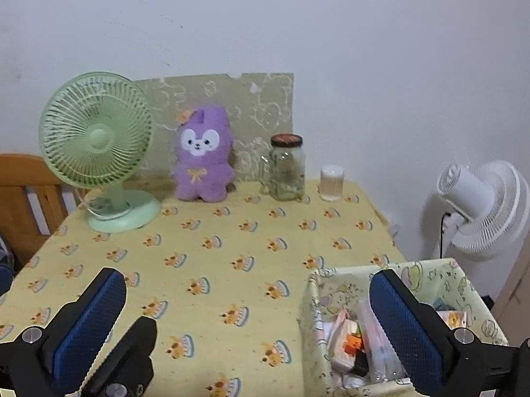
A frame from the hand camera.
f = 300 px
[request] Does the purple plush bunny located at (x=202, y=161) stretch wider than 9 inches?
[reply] No
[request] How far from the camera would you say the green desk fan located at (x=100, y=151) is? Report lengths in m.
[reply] Around 0.462 meters
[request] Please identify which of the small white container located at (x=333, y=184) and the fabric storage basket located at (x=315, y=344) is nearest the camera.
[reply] The fabric storage basket
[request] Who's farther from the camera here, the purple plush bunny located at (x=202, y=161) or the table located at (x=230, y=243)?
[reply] The purple plush bunny
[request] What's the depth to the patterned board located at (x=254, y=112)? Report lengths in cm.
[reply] Around 71.8 centimeters
